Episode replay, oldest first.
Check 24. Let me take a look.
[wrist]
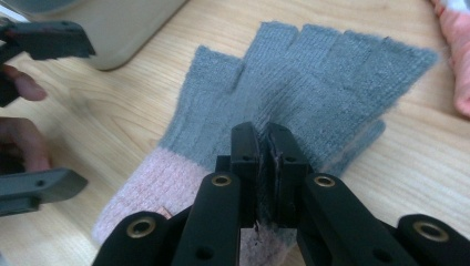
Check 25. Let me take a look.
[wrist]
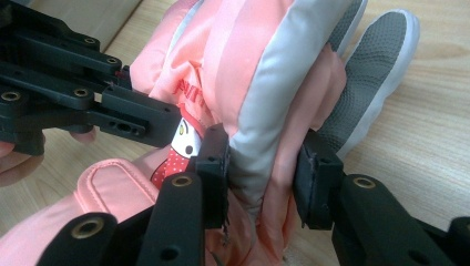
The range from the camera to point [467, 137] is 4.8 inches.
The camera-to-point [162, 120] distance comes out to 3.7 inches.
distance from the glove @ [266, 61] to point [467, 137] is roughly 4.9 inches
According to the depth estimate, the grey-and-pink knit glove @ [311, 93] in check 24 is 4.5 inches from the camera.
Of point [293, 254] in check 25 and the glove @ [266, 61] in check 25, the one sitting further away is point [293, 254] in check 25.
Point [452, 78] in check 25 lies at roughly 5.3 inches from the camera.
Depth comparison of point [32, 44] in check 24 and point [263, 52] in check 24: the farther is point [32, 44] in check 24.
